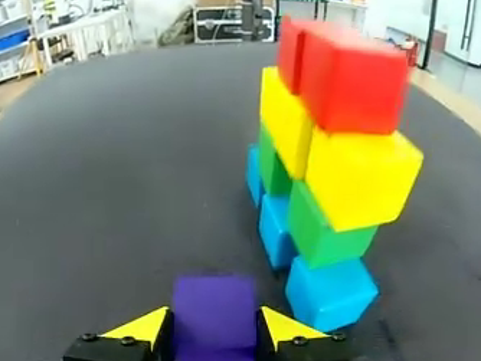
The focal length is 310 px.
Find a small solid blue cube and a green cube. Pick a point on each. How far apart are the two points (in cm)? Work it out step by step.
Small solid blue cube: pixel (275, 207), depth ~ 15.3 cm
Green cube: pixel (323, 248), depth ~ 11.3 cm
Difference across the image ~ 1.9 cm
Depth difference = 15.3 - 11.3 = 4.0 cm
Straight-line distance = sqrt(difference across the image**2 + depth difference**2) = sqrt(1.9**2 + 4.0**2) = 4.4 cm
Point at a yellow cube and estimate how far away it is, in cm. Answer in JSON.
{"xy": [362, 176], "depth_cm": 8.9}
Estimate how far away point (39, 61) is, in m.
3.089
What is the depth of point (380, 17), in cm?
386.8
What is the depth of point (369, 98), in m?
0.086
